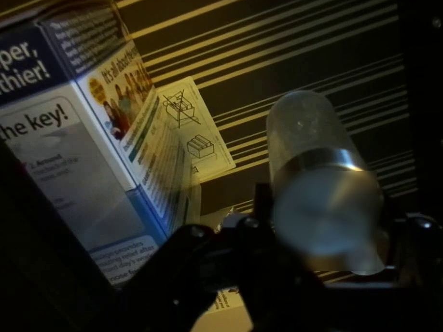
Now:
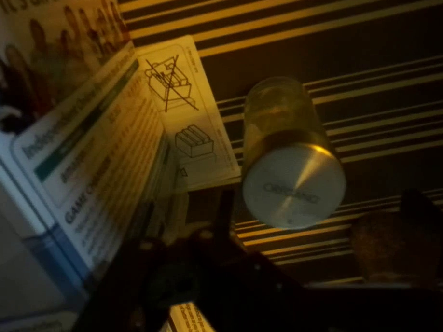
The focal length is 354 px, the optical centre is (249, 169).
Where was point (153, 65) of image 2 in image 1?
[168, 98]
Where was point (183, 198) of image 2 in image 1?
[197, 188]
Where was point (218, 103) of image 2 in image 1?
[214, 117]
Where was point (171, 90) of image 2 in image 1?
[181, 113]
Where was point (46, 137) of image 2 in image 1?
[129, 142]
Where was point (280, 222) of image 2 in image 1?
moved
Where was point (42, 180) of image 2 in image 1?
[131, 162]
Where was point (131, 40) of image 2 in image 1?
[153, 84]
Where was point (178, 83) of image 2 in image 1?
[185, 107]
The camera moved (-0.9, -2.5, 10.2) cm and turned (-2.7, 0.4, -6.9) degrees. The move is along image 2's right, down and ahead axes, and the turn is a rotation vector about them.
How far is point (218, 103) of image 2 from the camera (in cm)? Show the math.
In image 1: (214, 117)
Lens distortion: small
Corrected for the turn = (214, 117) rotated by (2.7, -0.4, 6.9) degrees = (219, 96)
Disparity in y = 96 − 103 = -7 px, too small to triangulate
Estimated depth ≈ 22.2 cm
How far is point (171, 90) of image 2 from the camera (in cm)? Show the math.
In image 1: (181, 113)
Lens distortion: small
Corrected for the turn = (181, 113) rotated by (2.7, -0.4, 6.9) degrees = (186, 88)
Disparity in x = 186 − 171 = 15 px
Pixels from centre = 186 − 249 = -63 px
Depth = (focal length × move right − pixels from centre × move ahead) ÷ disparity = (354 × (-0.9) − (-63) × 10.2) ÷ 15 = (-318.6 − (-642.6)) ÷ 15 = 324 ÷ 15 = 21.6 cm
